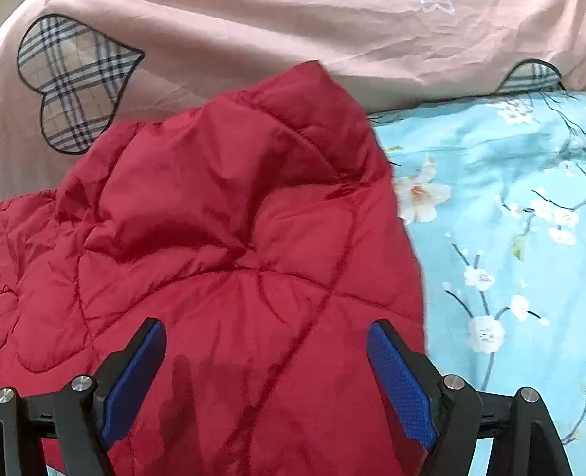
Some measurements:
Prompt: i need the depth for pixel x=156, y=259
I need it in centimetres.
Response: 16.4 centimetres.

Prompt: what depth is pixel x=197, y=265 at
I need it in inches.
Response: 6.3 inches.

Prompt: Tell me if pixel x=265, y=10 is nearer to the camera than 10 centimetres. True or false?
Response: False.

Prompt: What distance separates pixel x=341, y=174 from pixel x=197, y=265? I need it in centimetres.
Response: 10.3 centimetres.

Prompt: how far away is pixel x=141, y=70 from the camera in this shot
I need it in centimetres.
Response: 25.8 centimetres.

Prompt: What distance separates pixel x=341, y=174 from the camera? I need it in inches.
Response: 7.2 inches.

